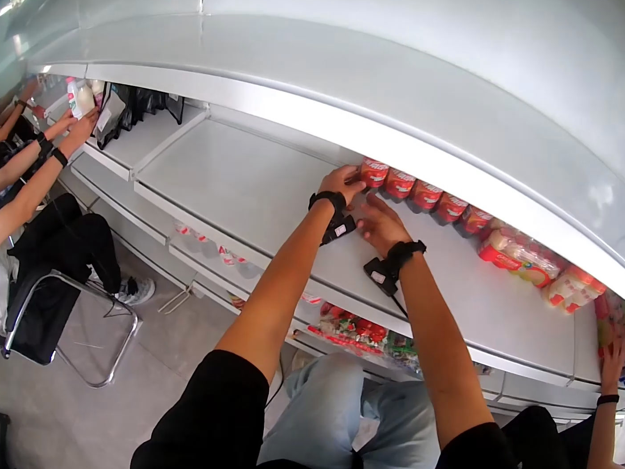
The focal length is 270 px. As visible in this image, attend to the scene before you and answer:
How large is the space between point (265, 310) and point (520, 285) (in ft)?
1.874

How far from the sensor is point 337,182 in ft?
1.733

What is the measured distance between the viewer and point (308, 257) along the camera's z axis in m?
0.399

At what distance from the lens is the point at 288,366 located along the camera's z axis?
105.6cm

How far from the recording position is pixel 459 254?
55.3cm

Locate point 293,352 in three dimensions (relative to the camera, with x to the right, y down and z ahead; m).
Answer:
(-0.089, 0.497, 1.070)

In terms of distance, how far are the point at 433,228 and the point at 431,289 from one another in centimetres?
25.1

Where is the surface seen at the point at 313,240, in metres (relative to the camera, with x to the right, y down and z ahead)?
(0.002, 0.009, 0.419)

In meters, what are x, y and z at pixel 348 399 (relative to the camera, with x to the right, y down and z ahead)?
(0.070, 0.361, 0.512)

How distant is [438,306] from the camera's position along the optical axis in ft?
1.154

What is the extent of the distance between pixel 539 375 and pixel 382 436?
404mm

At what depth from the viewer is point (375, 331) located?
608mm

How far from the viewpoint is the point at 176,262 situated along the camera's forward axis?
106.5 cm

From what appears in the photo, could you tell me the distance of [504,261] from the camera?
0.497m

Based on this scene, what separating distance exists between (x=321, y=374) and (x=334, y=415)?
0.330 feet

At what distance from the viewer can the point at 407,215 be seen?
0.593 m

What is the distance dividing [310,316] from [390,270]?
1.170ft
